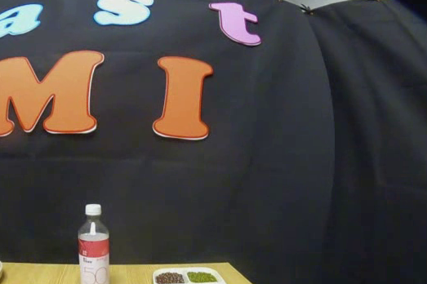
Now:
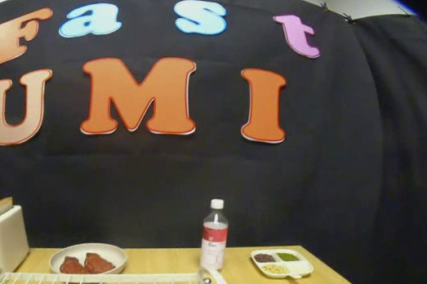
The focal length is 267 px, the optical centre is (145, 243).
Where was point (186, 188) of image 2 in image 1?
[92, 194]
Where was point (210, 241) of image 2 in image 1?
[84, 256]
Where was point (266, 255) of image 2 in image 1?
[174, 275]
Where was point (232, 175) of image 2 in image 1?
[143, 179]
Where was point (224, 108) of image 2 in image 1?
[135, 102]
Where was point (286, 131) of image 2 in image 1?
[210, 126]
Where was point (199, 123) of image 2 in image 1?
[102, 120]
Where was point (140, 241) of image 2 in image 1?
[35, 255]
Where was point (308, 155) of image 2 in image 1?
[238, 154]
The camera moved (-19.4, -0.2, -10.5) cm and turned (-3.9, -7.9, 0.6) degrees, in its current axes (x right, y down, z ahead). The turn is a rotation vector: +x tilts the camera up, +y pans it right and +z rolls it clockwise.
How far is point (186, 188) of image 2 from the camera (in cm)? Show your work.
Match in image 1: (92, 194)
Lens distortion: too large to triangulate
Depth by eye ≈ 80.8 cm
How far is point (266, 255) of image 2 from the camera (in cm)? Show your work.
Match in image 1: (174, 275)
Lens distortion: too large to triangulate
Depth by eye ≈ 68.0 cm
